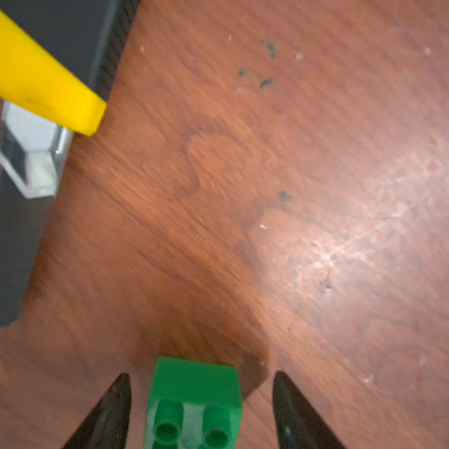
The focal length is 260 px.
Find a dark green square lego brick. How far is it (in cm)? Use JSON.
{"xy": [195, 401], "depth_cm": 8.6}
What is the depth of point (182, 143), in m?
0.09
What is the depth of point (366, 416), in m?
0.11
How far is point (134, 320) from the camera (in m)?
0.10
